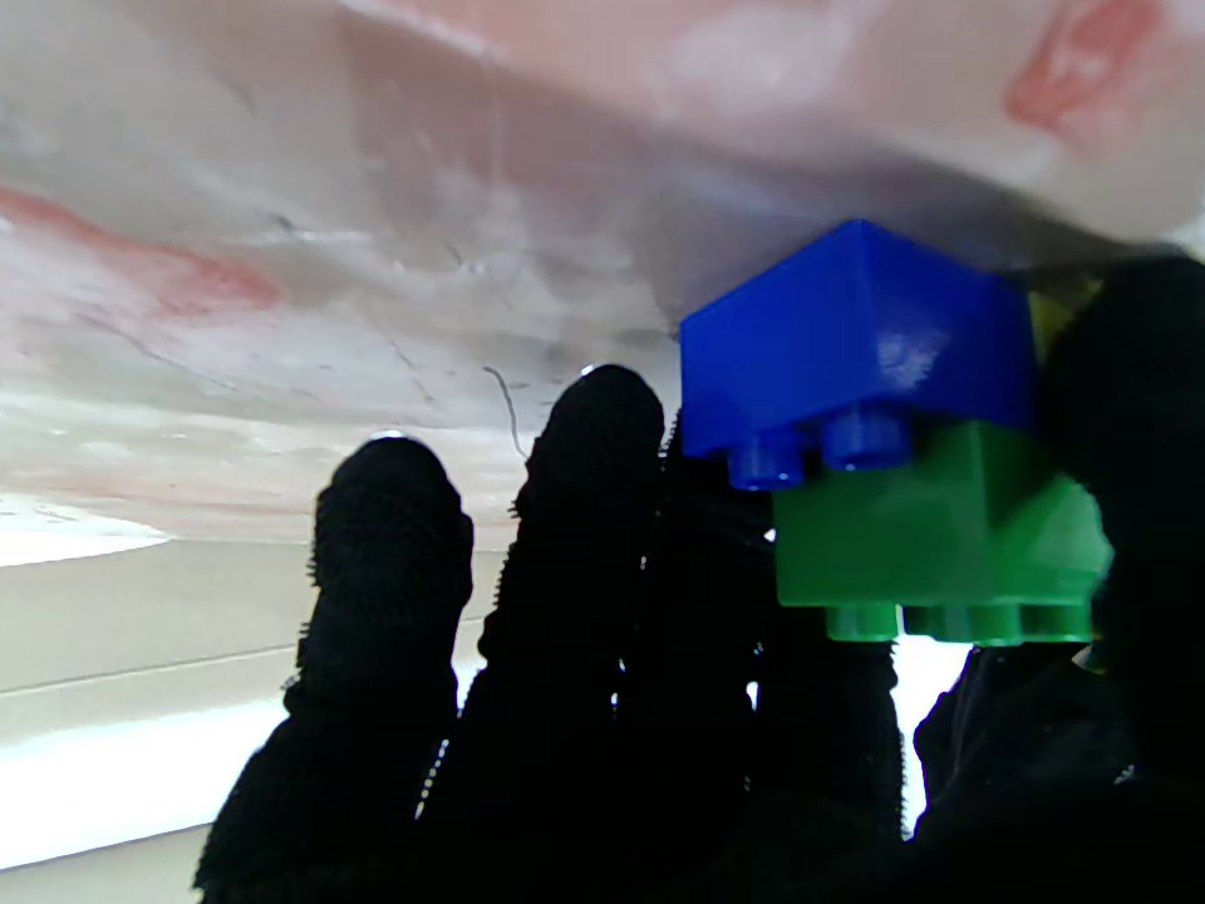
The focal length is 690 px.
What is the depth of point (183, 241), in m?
0.076
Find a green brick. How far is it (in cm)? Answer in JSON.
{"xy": [952, 538], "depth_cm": 7.1}
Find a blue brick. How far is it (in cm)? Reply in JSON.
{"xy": [867, 340], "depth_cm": 6.5}
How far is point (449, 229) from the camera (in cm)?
7.4
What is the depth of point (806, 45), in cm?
5.0
